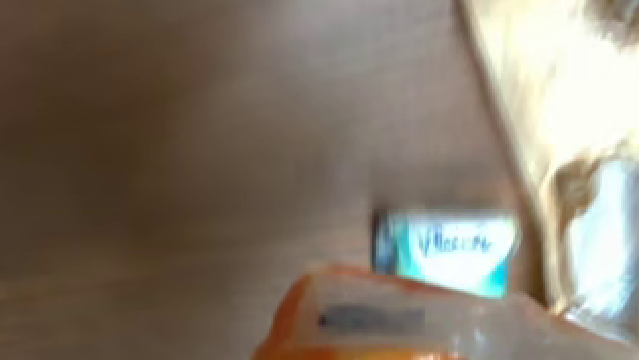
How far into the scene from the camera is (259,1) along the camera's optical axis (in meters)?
0.24

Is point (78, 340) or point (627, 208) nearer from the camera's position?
point (627, 208)

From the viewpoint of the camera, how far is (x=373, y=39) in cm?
24.6

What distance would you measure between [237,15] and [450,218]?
0.339 ft

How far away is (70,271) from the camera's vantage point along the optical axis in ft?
0.86

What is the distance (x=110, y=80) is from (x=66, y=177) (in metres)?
0.04

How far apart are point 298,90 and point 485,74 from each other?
0.232 feet

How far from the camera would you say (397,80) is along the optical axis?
250mm

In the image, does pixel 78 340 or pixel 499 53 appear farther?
pixel 78 340

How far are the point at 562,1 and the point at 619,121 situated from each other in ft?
0.16

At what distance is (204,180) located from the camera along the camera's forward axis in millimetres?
256

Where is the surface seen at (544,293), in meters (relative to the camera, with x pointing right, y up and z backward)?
(0.098, -0.049, -0.273)

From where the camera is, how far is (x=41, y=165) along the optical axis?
25.2 centimetres

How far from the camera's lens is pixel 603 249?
0.25 m

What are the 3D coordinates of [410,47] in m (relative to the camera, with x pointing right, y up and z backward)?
(0.034, 0.048, -0.247)

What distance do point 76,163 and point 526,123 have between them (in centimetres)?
16.2

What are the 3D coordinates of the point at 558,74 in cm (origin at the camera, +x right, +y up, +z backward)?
(8.4, 3.8, -22.7)

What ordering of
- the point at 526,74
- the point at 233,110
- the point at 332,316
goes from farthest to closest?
1. the point at 233,110
2. the point at 526,74
3. the point at 332,316

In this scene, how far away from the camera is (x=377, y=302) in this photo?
76 millimetres

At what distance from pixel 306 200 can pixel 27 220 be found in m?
0.10

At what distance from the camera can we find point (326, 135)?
25.4 centimetres

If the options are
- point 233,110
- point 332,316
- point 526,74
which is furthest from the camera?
point 233,110

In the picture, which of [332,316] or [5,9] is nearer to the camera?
[332,316]
